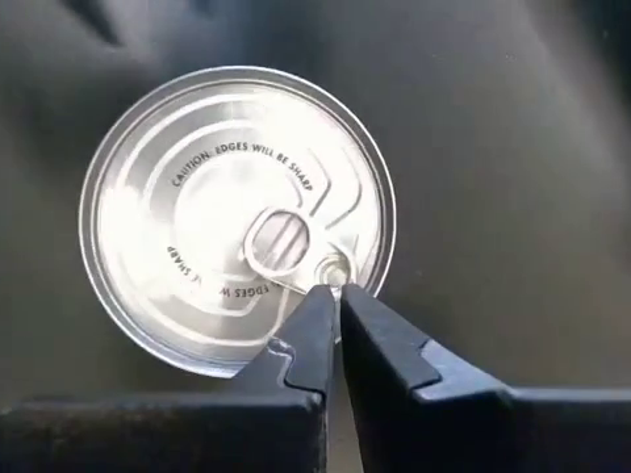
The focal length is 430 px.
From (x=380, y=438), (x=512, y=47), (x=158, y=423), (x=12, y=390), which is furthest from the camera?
(x=512, y=47)

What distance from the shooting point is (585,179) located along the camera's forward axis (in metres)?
0.163

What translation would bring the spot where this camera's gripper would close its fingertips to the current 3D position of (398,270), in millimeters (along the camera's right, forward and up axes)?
(22, 43, 7)

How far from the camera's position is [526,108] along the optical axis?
165mm

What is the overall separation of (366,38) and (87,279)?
134 mm

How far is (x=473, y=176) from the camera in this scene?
0.159m

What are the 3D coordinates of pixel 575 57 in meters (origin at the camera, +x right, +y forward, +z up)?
(0.102, 0.169, 0.071)

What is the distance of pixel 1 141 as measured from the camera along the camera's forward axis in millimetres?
146

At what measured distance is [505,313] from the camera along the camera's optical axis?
0.504 ft

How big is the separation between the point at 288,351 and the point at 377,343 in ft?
0.051

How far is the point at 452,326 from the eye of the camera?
0.151m

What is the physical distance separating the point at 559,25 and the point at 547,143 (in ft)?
0.164

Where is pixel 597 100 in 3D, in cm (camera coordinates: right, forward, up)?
(11.0, 16.8, 5.3)

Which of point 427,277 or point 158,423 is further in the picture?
point 427,277

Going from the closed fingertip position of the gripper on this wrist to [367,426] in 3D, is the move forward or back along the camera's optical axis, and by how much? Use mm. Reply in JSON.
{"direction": "back", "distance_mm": 29}

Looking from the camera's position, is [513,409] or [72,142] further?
[72,142]

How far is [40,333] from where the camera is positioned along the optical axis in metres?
0.139

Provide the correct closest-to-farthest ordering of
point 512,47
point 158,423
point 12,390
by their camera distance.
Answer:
point 158,423
point 12,390
point 512,47

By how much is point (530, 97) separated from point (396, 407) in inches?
5.79

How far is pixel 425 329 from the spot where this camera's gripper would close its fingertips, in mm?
53

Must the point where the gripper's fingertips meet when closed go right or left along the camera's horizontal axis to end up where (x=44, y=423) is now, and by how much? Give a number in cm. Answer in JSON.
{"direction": "left", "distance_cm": 2.9}

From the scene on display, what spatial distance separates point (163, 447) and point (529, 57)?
0.186 metres

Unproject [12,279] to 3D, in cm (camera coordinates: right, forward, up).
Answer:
(-10.3, 14.0, -1.4)

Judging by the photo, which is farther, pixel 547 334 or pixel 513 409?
pixel 547 334

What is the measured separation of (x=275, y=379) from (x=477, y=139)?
0.133 m

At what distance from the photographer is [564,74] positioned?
16.8 cm

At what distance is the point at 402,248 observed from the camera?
0.503 ft
